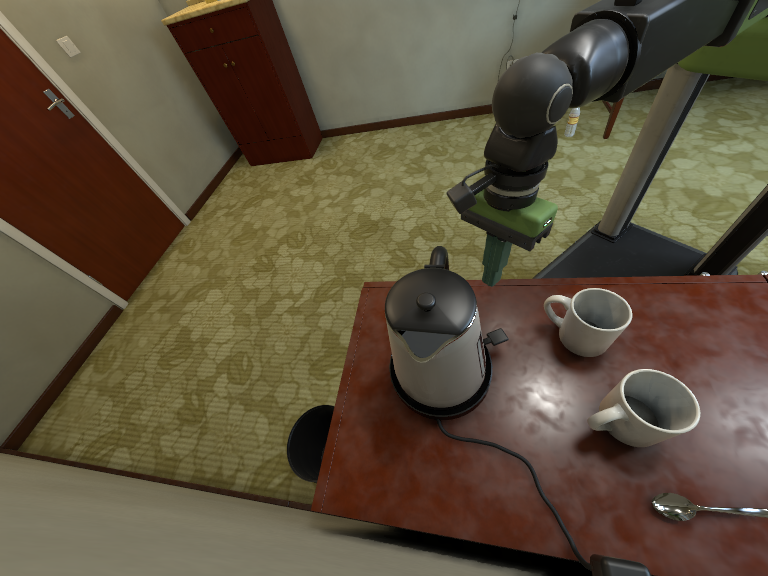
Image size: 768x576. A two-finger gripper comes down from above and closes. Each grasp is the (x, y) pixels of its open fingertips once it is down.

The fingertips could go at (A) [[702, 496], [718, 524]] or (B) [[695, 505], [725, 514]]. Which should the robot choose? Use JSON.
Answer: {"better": "A", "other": "too_narrow"}

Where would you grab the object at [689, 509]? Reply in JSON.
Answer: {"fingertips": [[699, 496], [712, 521]]}

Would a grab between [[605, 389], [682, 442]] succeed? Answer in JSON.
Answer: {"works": true}

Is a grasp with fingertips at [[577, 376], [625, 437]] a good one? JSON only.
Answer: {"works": false, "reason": "off_balance"}

